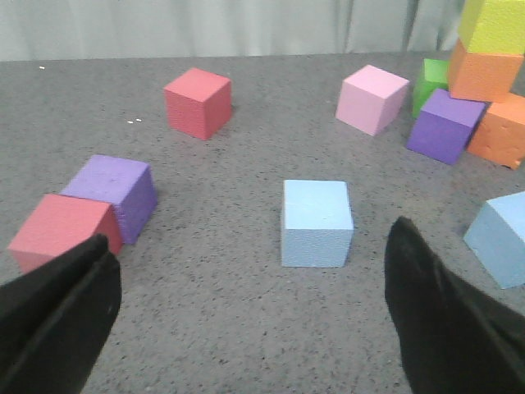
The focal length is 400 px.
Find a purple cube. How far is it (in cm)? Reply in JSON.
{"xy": [445, 123], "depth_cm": 46.7}
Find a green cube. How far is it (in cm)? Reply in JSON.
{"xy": [432, 74], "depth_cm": 53.5}
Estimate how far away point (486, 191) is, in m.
0.465
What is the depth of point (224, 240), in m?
0.411
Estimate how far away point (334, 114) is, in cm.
57.3
